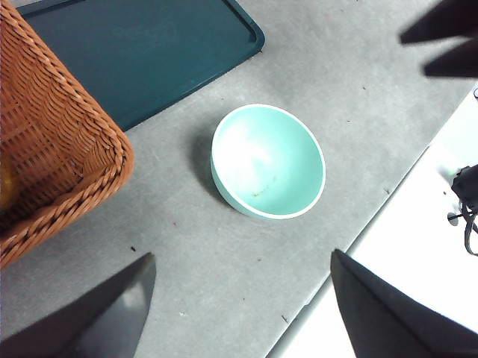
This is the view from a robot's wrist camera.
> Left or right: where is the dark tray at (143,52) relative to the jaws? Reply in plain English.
To bring the tool in line with the dark tray at (143,52), nudge it left.
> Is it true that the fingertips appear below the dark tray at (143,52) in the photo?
Yes.
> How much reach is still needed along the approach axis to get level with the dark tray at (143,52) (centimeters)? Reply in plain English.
In the pointing direction, the distance still to close between the jaws and the dark tray at (143,52) is 29.7 centimeters.
